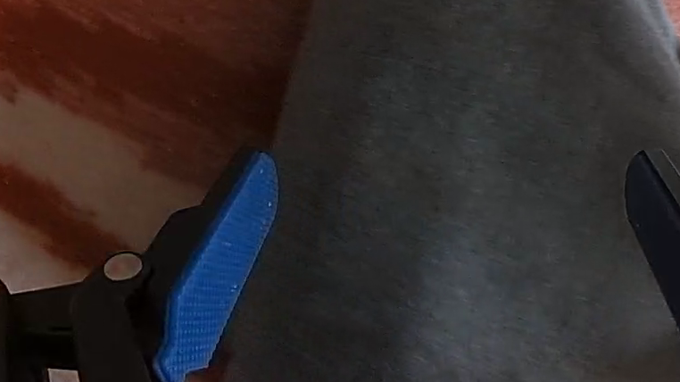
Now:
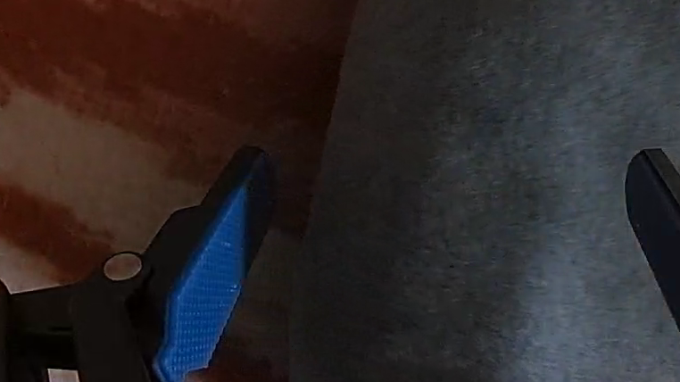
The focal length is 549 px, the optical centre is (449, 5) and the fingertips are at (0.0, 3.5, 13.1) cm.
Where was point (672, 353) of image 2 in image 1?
[580, 349]
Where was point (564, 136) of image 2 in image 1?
[466, 145]
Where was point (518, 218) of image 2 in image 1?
[423, 209]
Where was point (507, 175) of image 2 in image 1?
[414, 173]
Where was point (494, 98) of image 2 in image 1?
[405, 111]
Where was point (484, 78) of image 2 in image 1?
[396, 94]
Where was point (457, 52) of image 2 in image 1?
[375, 72]
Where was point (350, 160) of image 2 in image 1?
[288, 157]
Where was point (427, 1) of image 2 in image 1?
[355, 29]
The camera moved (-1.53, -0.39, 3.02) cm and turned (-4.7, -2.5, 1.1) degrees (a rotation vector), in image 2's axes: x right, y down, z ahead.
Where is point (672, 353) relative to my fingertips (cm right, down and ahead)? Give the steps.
In image 1: (580, 349)
Lens distortion: too large to triangulate
Depth ≈ 12.0 cm
Right of the camera ≈ 6.1 cm
Down from the camera ≈ 9.6 cm
Offset = (right, down, depth) − fingertips = (6.1, 9.6, 12.0) − (0.0, 3.5, 13.1) = (6.1, 6.1, -1.1) cm
Is that point where the fingertips would close? no
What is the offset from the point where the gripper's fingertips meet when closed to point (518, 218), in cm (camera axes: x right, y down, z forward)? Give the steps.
In image 1: (423, 209)
Lens distortion: too large to triangulate
Depth ≈ 11.2 cm
Right of the camera ≈ 1.5 cm
Down from the camera ≈ 4.6 cm
Offset = (right, down, depth) − fingertips = (1.5, 4.6, 11.2) − (0.0, 3.5, 13.1) = (1.5, 1.1, -1.9) cm
Is that point where the fingertips would close? yes
